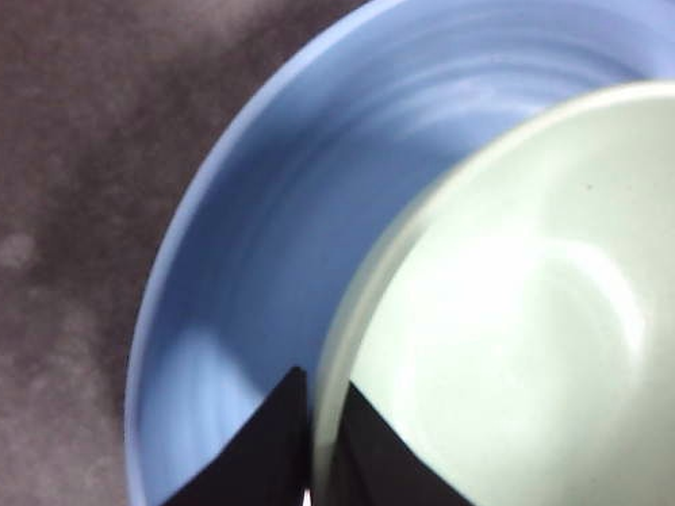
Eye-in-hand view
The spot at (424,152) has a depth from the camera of 16.1 cm.
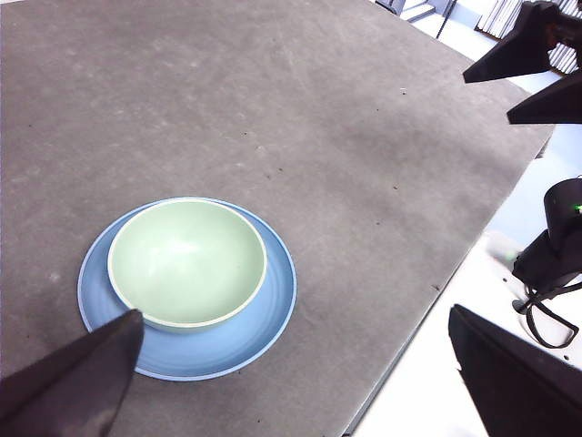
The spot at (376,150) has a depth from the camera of 63.1 cm.
